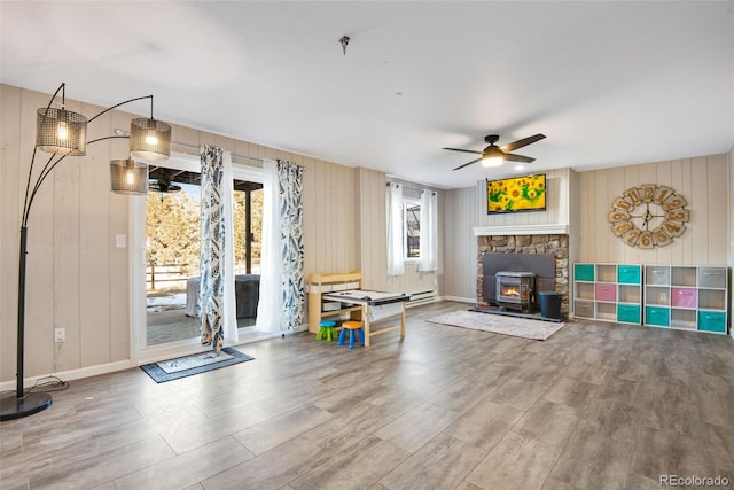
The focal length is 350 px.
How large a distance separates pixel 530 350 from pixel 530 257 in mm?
2629

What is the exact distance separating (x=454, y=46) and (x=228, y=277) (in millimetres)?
3378

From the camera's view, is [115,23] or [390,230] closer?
[115,23]

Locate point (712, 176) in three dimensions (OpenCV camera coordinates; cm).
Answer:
(517, -103, 520)

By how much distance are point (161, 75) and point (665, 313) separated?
7.17 meters

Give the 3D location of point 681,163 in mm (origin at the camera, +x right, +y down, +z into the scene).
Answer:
(4922, -1273, 5434)

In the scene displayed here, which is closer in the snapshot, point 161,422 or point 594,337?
point 161,422

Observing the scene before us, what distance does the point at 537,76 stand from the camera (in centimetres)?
282

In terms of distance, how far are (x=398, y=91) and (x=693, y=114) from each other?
3.15 metres

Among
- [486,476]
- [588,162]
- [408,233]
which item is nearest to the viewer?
[486,476]

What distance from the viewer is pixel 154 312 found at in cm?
550

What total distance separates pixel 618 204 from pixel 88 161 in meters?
7.42

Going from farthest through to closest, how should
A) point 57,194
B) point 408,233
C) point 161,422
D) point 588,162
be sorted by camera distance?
point 408,233
point 588,162
point 57,194
point 161,422

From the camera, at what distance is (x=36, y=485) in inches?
71.8

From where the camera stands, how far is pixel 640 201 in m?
5.71

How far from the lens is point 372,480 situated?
1.85 metres

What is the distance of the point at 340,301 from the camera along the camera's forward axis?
4910 millimetres

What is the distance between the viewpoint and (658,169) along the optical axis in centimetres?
561

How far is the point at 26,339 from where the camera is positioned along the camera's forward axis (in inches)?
119

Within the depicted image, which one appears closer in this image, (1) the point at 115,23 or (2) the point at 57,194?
(1) the point at 115,23

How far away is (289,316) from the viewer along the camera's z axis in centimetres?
486

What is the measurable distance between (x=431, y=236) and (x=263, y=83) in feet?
17.3

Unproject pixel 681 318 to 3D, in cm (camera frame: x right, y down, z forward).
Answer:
(488, 114, 539)
